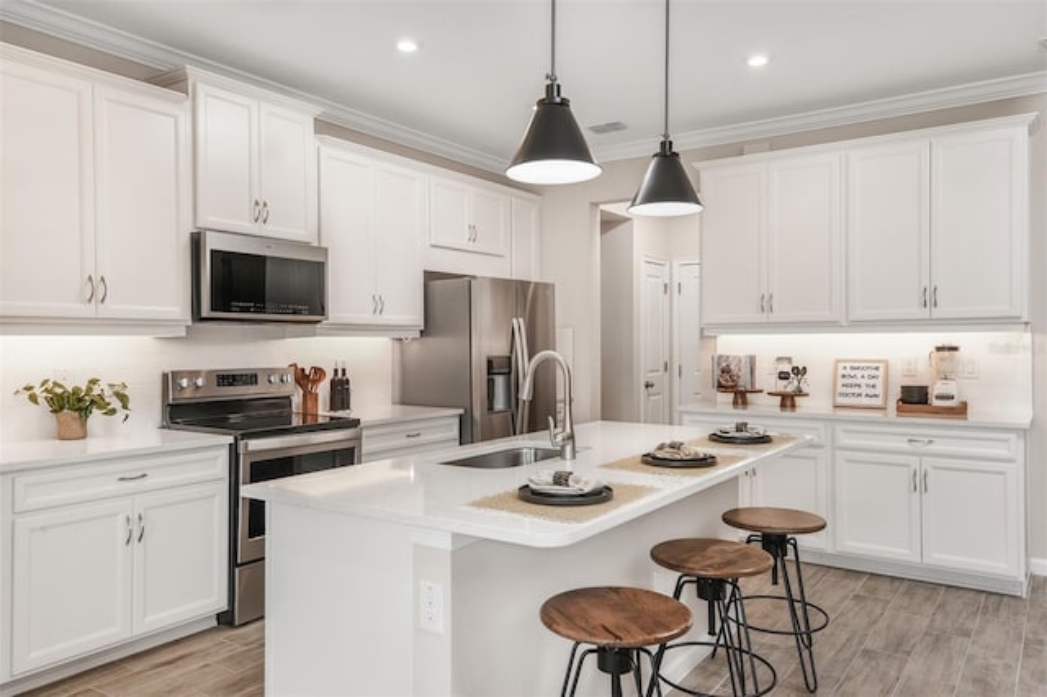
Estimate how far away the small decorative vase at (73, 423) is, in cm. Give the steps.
Edge pixels: (55, 425), (87, 425)
True size ≈ 13.6 cm
Apparent size = 87 - 55 = 32 px
Focal length ≈ 760 px
Depth = focal length * true size / apparent size = 760 * 13.6 / 32 = 323.0 cm
